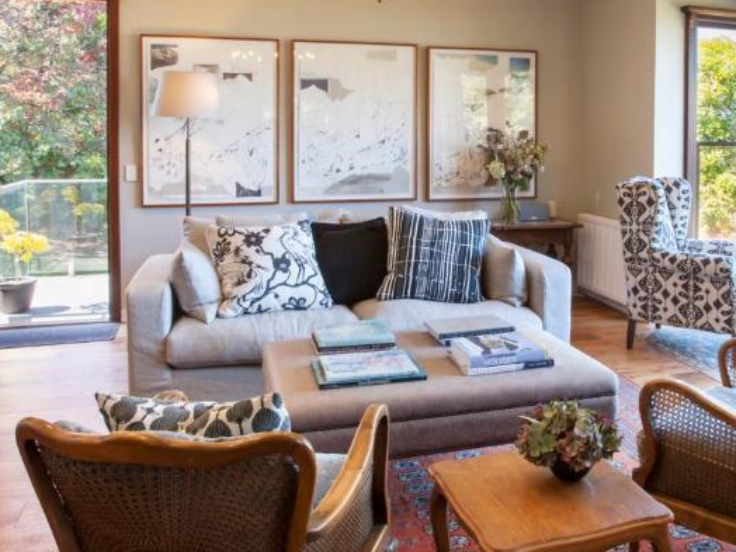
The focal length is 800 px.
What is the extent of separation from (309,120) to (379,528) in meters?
4.36

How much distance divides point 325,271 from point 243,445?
2880 millimetres

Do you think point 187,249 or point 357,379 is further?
point 187,249

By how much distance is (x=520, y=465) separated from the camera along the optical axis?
6.74ft

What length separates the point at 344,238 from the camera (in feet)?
14.3

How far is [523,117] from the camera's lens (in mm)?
6343

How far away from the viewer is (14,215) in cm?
596

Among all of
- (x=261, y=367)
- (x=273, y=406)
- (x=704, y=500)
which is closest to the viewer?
(x=273, y=406)

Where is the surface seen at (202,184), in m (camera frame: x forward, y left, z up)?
(5.88, 1.15, 0.65)

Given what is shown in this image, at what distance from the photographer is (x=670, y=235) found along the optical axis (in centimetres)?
487

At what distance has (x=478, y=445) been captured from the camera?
2764mm

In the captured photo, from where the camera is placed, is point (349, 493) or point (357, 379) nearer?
point (349, 493)

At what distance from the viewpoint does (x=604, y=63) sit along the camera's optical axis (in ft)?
19.9

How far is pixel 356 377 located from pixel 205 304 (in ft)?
4.45

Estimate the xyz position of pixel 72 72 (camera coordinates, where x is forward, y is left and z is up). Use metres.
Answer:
(5.85, 2.03, 1.42)

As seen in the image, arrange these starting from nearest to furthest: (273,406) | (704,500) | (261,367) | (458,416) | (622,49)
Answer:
(273,406) < (704,500) < (458,416) < (261,367) < (622,49)

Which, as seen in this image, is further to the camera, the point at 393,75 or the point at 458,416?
the point at 393,75

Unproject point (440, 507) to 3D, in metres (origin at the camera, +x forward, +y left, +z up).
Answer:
(2.06, -0.19, -0.60)

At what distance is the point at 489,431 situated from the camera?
2.75 meters

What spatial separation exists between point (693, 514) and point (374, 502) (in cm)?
88

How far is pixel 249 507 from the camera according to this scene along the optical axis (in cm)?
150

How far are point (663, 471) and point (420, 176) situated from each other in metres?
4.22

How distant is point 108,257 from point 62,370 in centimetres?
138
